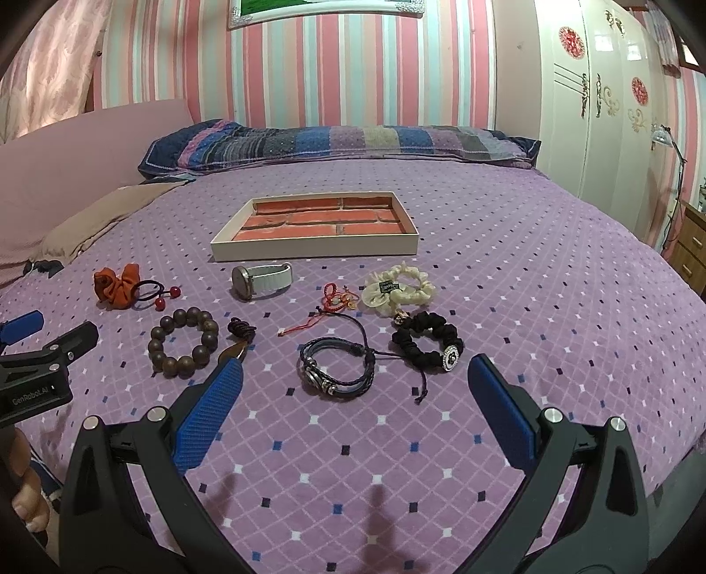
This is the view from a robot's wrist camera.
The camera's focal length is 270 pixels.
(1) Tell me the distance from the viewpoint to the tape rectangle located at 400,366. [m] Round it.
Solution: No tape rectangle in this image.
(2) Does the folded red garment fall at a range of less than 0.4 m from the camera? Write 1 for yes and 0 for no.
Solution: Not in the image.
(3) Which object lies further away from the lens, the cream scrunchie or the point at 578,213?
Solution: The point at 578,213.
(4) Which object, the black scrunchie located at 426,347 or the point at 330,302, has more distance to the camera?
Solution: The point at 330,302.
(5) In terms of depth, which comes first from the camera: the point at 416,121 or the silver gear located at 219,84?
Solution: No silver gear in view.
